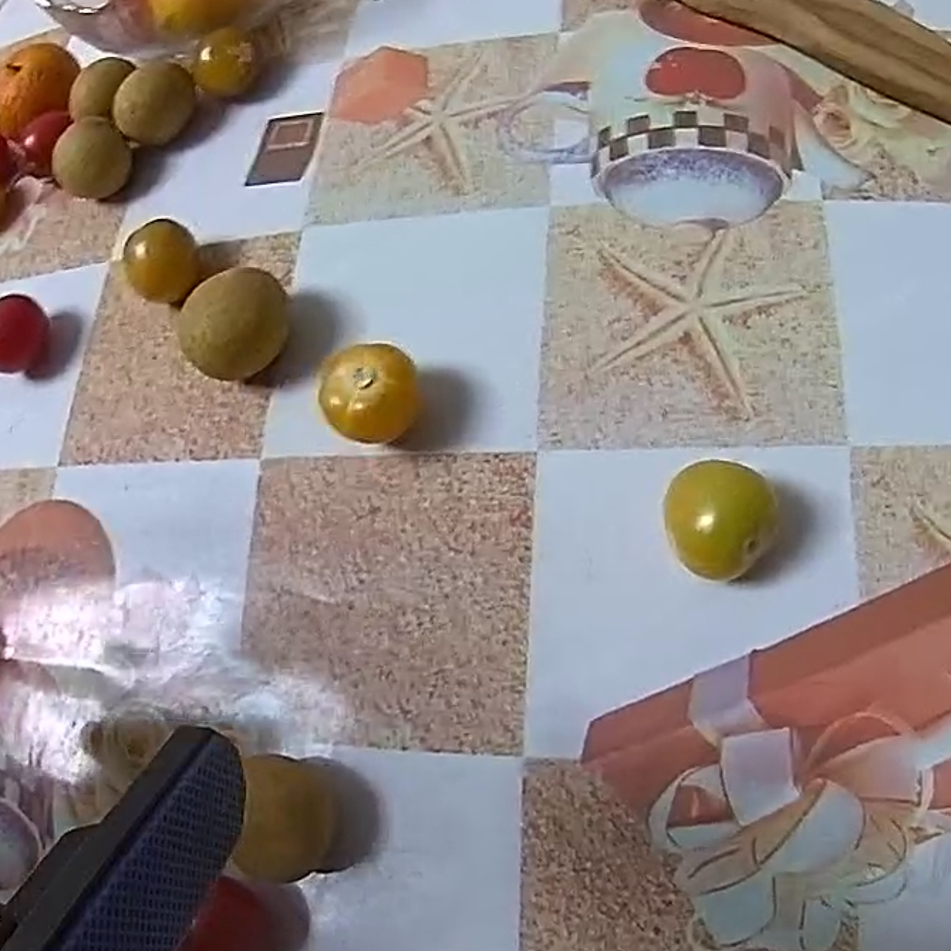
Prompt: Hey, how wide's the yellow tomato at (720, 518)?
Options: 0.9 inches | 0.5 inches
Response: 0.9 inches

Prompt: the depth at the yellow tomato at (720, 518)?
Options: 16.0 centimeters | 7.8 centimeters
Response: 16.0 centimeters

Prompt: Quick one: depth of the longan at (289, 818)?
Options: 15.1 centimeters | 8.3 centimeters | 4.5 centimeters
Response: 15.1 centimeters

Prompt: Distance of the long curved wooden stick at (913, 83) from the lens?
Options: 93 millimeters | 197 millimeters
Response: 197 millimeters

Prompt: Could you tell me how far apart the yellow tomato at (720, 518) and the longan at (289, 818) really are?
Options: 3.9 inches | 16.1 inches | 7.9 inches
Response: 3.9 inches

